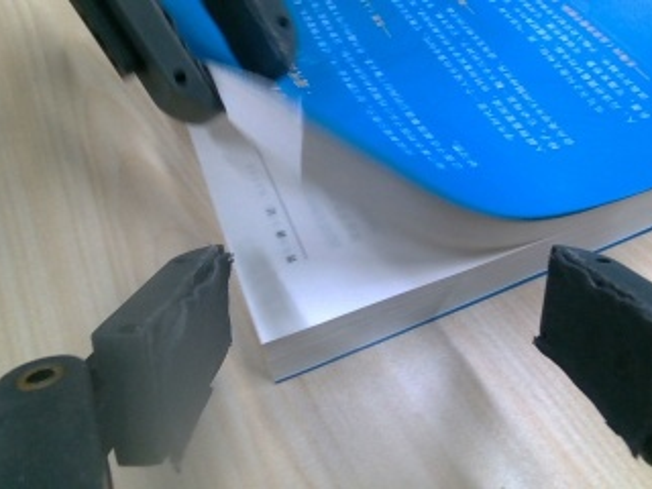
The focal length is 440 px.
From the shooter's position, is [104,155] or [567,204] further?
[104,155]

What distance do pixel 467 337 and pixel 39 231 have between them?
146 mm

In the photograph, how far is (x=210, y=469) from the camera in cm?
11.7

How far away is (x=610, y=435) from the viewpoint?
12.1 cm

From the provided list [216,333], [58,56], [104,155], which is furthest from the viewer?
[58,56]

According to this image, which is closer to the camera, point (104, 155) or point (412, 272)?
point (412, 272)

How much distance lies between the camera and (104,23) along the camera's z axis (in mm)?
106

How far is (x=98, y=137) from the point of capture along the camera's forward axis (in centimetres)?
17.6

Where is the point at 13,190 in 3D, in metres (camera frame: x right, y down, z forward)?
(-0.111, -0.019, 0.162)

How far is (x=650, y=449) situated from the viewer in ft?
0.22

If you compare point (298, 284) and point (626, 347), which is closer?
point (626, 347)

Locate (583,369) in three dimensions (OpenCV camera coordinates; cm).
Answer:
(4.8, 2.3, 8.0)

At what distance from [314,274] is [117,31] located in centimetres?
7.6

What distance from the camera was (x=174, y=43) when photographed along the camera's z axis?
0.334 ft

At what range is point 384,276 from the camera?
4.62 inches

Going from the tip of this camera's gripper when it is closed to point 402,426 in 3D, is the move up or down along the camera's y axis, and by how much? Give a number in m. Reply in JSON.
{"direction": "down", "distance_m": 0.044}

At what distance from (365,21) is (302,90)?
48 mm

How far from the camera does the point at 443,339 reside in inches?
5.33

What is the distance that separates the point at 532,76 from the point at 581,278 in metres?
0.10

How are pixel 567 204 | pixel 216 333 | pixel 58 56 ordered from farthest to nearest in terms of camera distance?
1. pixel 58 56
2. pixel 567 204
3. pixel 216 333

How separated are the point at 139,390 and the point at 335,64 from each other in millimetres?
119

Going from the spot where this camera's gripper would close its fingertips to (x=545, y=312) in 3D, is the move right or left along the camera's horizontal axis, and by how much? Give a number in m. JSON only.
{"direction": "right", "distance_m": 0.031}

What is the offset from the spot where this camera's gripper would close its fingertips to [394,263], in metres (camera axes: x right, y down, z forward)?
(0.004, -0.001, 0.007)

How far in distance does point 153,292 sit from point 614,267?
81mm

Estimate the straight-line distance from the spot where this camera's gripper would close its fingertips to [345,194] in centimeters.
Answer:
2.8

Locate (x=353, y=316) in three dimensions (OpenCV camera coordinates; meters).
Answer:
(0.007, 0.019, 0.115)

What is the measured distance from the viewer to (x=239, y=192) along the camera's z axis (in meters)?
0.13
